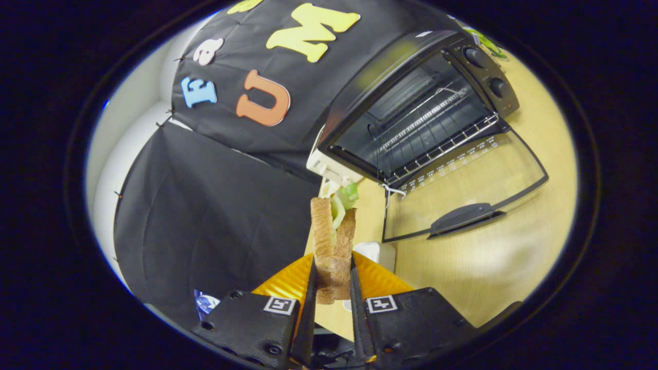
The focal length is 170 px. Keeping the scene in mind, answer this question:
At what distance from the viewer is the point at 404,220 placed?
281 mm

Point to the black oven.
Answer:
(360, 87)

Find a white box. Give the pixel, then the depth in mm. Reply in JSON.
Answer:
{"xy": [327, 166], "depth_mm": 422}

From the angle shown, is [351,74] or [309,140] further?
[309,140]

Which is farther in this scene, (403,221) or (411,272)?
(403,221)

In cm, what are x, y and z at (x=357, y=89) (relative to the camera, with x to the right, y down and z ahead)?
(4.1, -19.7, 23.5)

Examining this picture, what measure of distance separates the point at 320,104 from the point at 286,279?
665 millimetres

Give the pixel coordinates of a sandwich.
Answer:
(331, 241)

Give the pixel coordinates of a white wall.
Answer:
(123, 128)

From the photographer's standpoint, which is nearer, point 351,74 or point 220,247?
point 351,74

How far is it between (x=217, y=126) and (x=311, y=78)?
0.64 meters

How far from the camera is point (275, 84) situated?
521 millimetres

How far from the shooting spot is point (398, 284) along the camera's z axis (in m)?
0.08

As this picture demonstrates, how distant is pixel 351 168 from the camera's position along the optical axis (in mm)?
299

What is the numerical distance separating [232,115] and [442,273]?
3.319 ft

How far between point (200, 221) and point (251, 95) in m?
0.74

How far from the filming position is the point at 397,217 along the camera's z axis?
0.30 metres

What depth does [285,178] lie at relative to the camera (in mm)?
910

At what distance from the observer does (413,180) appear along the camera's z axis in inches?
12.18

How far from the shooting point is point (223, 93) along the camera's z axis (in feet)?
1.80

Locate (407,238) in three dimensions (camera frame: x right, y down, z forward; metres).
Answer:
(0.126, 0.099, 0.249)
